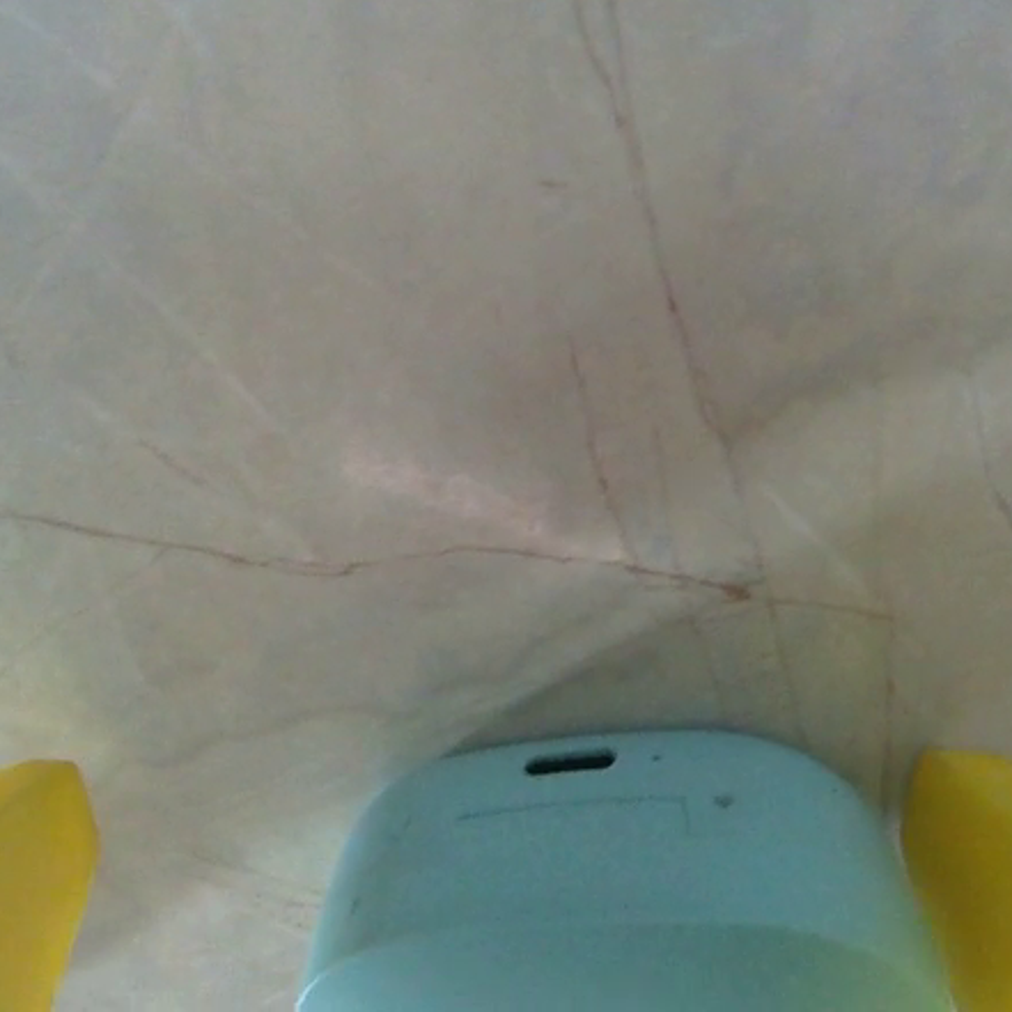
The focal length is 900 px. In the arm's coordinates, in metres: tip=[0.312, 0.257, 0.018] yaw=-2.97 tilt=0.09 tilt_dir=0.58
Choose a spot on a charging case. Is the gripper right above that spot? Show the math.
Charging case: at (632, 875)
Spot straight below the gripper: (494, 804)
Gap right in the picture ~ 0.013 m
Gap up in the picture ~ 0.008 m (measured parallel to the ground, though from here the point appears below the landing spot)
Picture right, in the arm's axes = (cos(yaw), sin(yaw)) = (cos(-2.97), sin(-2.97)) = (-0.985, -0.171)
Picture up, in the arm's axes = (-sin(yaw), cos(yaw)) = (0.171, -0.985)
Move = gap right * picture right + gap up * picture up = 0.013 * (-0.985, -0.171) + 0.008 * (0.171, -0.985) = (-0.011, -0.010) m
Target = tip + move = (0.312, 0.257) + (-0.011, -0.010) = (0.301, 0.247) m
Length of the move = sqrt((-0.011)**2 + (-0.010)**2) = 0.015 m
Lined up (within 0.02 m)? 0.015 < 0.02, so yes
